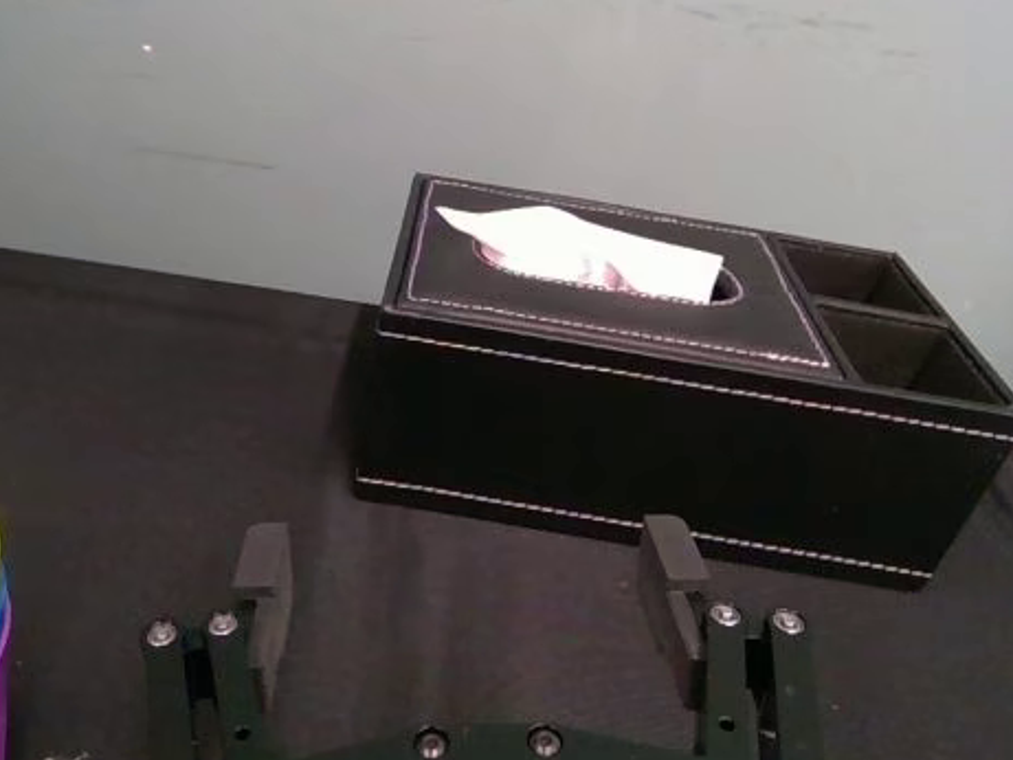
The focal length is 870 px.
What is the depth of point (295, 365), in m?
0.435
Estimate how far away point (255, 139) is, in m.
0.728
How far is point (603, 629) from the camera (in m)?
0.322
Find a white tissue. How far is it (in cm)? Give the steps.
Position in the image: (581, 251)
Edge pixels: (451, 227), (719, 272)
Size in the image = √((719 − 451)² + (272 − 227)²) = 272 px
True size ≈ 11.1 cm
Distance from the camera = focal length × true size / size in the image = 870 × 11.1 / 272 = 35.5 cm
